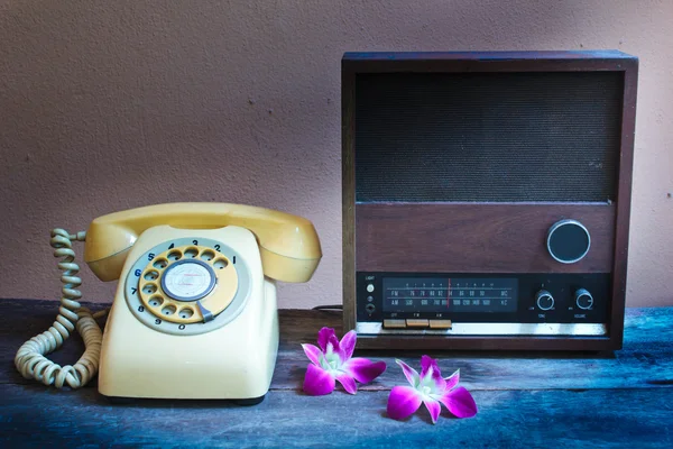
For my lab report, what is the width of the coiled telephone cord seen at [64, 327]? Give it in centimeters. Around 8 centimetres.
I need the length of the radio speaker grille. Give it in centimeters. Around 26 centimetres.
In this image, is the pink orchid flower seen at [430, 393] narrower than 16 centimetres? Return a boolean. True
